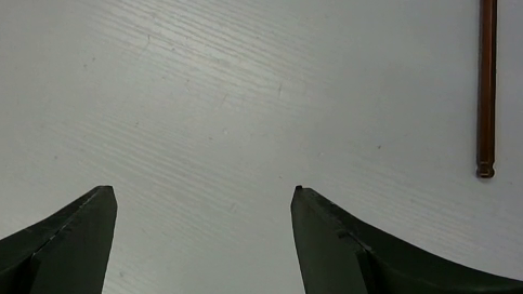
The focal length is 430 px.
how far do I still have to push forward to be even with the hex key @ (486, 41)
Approx. 12.6 centimeters.
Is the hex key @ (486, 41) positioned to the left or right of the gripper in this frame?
Right.
